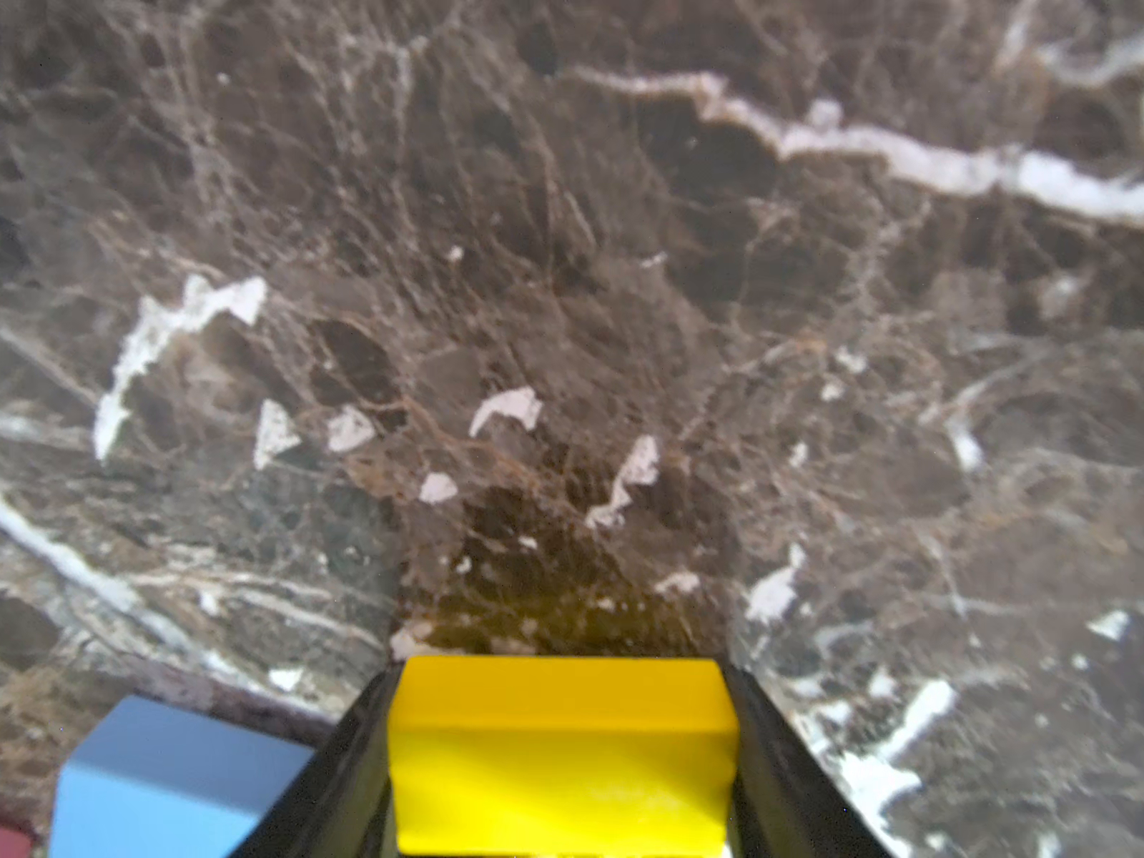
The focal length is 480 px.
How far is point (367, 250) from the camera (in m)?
0.07
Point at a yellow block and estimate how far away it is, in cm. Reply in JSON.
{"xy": [543, 755], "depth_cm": 8.1}
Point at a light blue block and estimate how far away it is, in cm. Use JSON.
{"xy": [171, 781], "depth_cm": 8.7}
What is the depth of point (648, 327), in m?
0.08
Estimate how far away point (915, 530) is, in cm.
9.0
